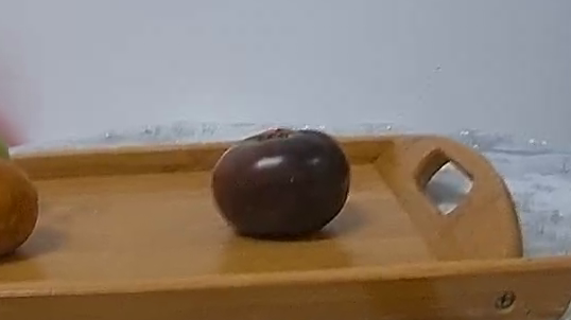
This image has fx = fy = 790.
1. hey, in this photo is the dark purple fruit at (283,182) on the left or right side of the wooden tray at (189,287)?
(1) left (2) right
2
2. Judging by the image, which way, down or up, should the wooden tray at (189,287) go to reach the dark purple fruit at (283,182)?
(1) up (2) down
1
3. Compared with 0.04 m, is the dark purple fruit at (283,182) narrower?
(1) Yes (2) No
2
